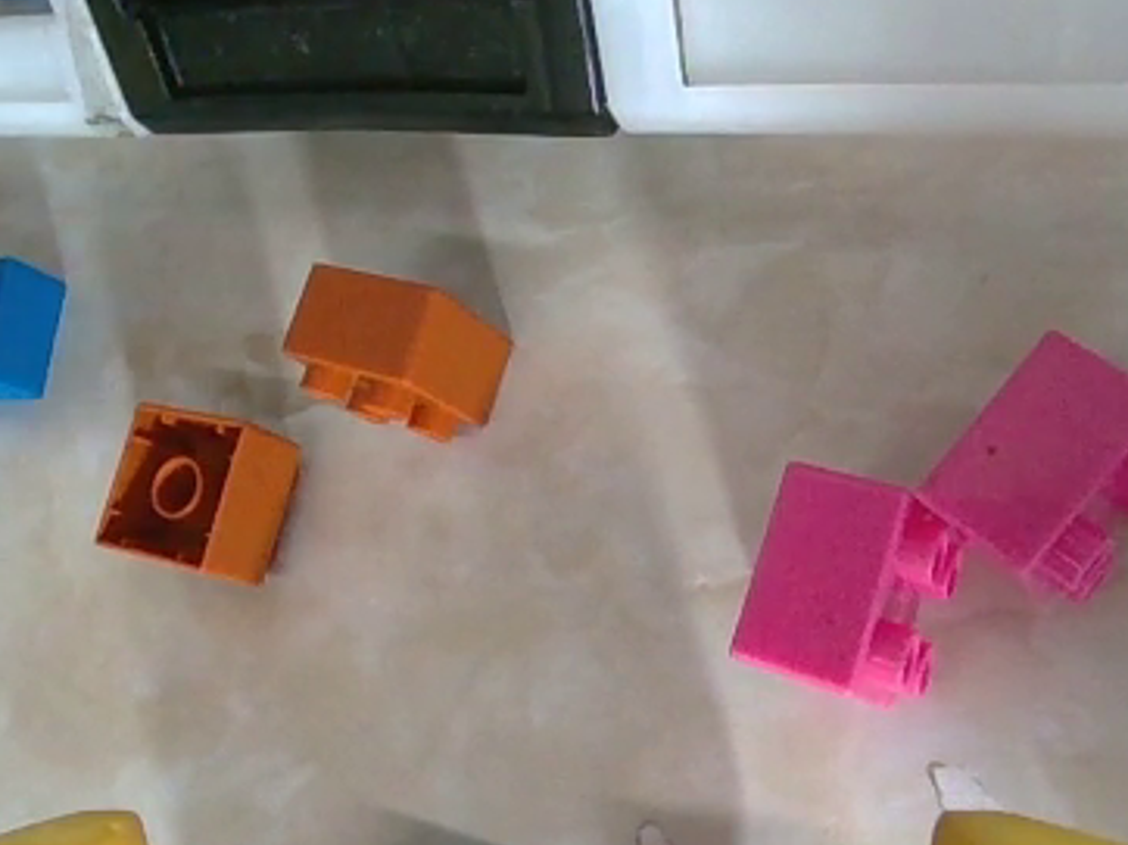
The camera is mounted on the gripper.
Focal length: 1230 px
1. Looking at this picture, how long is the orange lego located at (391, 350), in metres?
Roughly 0.043m.
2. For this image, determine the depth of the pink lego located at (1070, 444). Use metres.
It's roughly 0.172m from the lens.
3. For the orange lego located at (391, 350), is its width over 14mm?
Yep
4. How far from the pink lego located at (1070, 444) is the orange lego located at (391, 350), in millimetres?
The distance is about 117mm.
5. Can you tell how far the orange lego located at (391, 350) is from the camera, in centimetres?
22.8cm or so.
